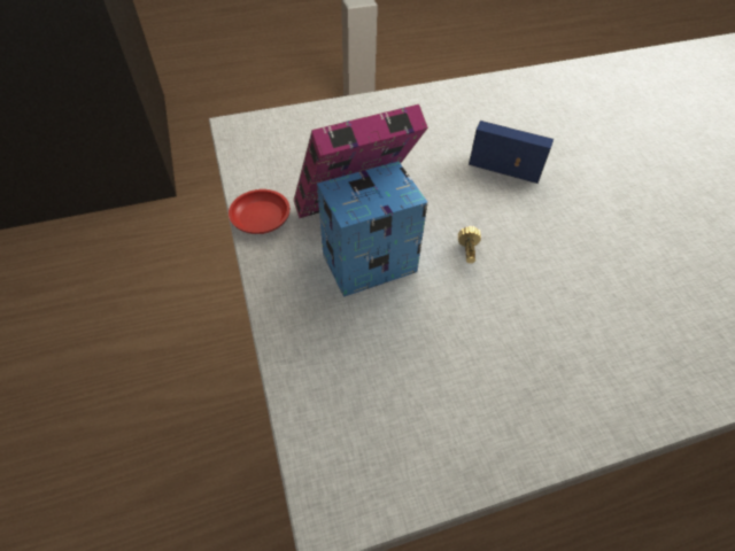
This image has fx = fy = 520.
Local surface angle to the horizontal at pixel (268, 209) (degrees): 0
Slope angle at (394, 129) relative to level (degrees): 31
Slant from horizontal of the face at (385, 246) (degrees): 90
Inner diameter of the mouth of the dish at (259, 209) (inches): 3
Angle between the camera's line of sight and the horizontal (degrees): 52
